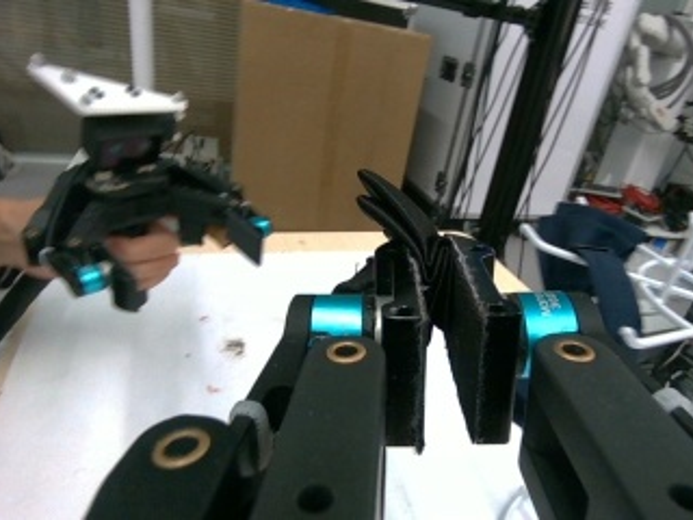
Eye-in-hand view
From the lens, the surface at (451, 89) is about 2.29 m away.
The depth of the surface at (663, 200) exceeds that of the surface at (258, 165) by 0.76 m.
The direct distance between the surface at (559, 278) and the surface at (451, 89) works out to 2.28 m.
